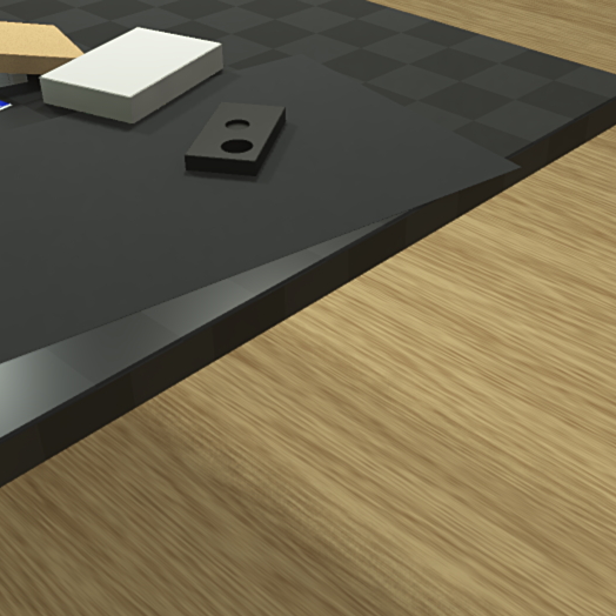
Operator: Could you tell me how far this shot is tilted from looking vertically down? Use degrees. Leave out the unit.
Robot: 55
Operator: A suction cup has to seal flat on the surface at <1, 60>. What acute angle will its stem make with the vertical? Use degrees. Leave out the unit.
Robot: 89
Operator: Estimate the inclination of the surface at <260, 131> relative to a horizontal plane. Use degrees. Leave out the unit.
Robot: 0
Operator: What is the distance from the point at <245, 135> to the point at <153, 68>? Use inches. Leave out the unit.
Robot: 5.2
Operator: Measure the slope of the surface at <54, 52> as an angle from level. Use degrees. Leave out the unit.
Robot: 14
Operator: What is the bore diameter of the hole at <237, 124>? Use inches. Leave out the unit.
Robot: 0.8
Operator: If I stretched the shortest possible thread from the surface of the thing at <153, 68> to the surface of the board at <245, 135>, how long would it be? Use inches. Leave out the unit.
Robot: 2.1
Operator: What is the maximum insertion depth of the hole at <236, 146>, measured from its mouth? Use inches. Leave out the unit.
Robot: 0.3
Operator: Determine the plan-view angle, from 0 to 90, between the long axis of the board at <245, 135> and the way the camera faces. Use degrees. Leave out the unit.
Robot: 12
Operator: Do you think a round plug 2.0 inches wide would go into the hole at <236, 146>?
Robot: no
